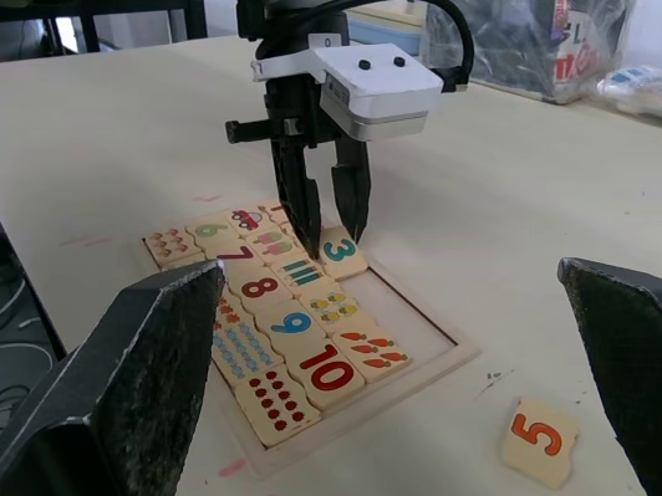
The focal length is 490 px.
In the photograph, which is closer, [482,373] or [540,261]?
[482,373]

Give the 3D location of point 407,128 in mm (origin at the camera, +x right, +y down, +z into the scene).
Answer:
(35, -55, 220)

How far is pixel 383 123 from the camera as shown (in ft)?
0.697

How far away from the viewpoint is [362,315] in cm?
26.9

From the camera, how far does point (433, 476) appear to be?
0.638 ft

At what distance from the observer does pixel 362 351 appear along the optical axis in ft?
0.808

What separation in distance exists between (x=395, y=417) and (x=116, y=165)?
33.5cm

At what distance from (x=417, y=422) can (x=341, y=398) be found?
1.40 inches

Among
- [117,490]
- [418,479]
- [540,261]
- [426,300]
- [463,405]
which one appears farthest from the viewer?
[540,261]

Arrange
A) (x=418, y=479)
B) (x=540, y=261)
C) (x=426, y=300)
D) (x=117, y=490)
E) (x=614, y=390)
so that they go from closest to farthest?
(x=117, y=490) → (x=614, y=390) → (x=418, y=479) → (x=426, y=300) → (x=540, y=261)

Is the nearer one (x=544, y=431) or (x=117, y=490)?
(x=117, y=490)

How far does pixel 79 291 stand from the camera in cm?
28.7

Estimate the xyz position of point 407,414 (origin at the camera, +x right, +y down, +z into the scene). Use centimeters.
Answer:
(3.4, 7.5, 21.9)

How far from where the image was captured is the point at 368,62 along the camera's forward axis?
0.716ft

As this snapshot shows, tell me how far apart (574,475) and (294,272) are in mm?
178

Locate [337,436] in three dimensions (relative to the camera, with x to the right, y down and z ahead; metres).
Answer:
(0.003, 0.081, 0.209)

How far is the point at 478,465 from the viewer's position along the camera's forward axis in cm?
19.9

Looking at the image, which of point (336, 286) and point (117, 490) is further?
point (336, 286)

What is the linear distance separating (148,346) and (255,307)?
204 millimetres

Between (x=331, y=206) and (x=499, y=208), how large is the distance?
0.131 meters

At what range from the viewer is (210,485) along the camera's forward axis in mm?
191

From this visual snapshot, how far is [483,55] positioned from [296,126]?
0.490m

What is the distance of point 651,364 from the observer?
71 millimetres
